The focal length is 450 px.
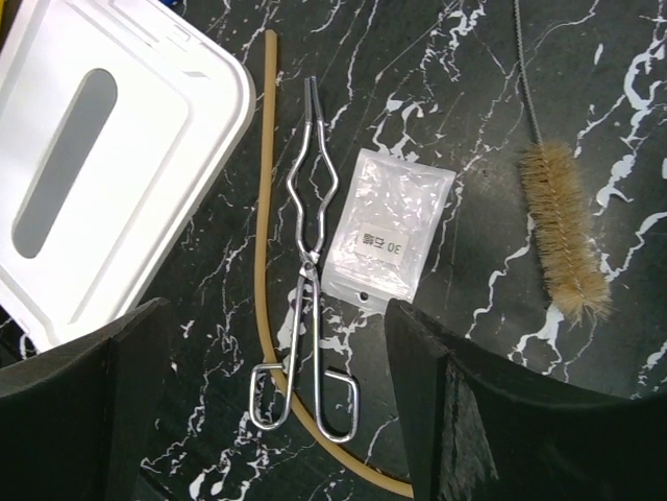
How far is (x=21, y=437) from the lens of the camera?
0.064m

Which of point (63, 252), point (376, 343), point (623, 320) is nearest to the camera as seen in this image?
point (623, 320)

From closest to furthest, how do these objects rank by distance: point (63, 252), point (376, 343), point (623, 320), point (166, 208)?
point (623, 320) → point (376, 343) → point (166, 208) → point (63, 252)

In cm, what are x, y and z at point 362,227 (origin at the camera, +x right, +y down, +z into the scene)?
(1.7, -1.5, 28.6)

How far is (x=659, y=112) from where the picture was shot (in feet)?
0.795

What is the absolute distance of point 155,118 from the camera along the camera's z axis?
0.312m

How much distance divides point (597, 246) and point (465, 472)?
0.215 meters

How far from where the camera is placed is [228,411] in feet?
1.090

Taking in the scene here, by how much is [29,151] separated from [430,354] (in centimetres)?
37.7

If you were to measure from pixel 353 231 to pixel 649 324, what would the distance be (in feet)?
0.552

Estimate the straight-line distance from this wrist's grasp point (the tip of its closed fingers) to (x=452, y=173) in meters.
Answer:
0.166

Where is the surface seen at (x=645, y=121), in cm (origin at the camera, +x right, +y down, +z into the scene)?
(16.1, -6.6, 24.4)

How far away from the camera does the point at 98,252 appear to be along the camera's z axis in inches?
13.29

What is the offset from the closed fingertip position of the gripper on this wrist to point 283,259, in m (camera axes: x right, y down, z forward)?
(-0.015, -0.013, 0.160)

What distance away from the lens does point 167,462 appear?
1.161ft

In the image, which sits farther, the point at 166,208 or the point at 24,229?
the point at 24,229

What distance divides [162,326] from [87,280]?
252mm

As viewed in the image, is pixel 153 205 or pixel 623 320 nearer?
pixel 623 320

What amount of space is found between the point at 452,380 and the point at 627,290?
0.215m

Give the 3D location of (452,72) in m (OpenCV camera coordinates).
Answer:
(0.069, -0.103, 0.268)

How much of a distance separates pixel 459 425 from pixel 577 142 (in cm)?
22.1

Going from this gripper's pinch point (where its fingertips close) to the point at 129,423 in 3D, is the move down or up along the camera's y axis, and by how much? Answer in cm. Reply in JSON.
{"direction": "down", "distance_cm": 2.3}

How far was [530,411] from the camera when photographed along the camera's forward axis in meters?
0.059

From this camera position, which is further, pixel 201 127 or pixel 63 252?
pixel 63 252

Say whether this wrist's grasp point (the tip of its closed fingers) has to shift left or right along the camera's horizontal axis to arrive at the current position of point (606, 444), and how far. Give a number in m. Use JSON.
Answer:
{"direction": "right", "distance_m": 0.048}

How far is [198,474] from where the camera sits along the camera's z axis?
34.6 cm

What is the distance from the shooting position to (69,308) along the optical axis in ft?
1.152
